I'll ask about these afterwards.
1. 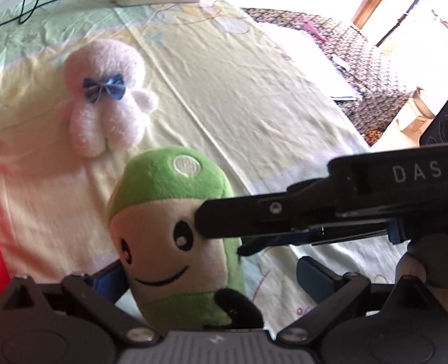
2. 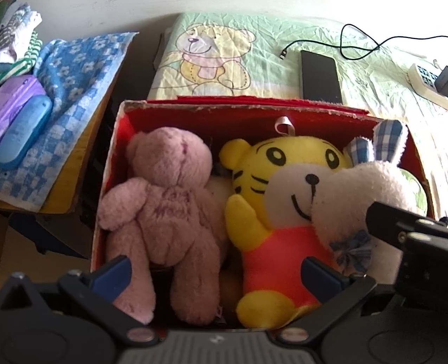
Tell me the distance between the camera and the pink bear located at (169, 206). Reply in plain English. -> It's about 17.9 cm away.
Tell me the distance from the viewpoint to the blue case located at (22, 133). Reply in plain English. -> The camera is 32.3 cm from the blue case located at (22, 133).
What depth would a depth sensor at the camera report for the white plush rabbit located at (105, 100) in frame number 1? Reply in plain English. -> It's about 20.4 cm away.
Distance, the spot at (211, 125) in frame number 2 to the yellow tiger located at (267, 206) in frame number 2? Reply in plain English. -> ~9.0 cm
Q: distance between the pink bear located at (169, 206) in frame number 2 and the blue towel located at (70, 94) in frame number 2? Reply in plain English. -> Looks like 37.3 cm.
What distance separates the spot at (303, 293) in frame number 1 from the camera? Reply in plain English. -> Close to 21.1 cm.
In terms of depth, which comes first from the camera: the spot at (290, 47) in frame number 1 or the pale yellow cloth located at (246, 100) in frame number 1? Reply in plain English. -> It's the pale yellow cloth located at (246, 100) in frame number 1.
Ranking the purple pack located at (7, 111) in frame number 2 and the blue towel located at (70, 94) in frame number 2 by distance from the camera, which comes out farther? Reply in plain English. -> Looks like the blue towel.
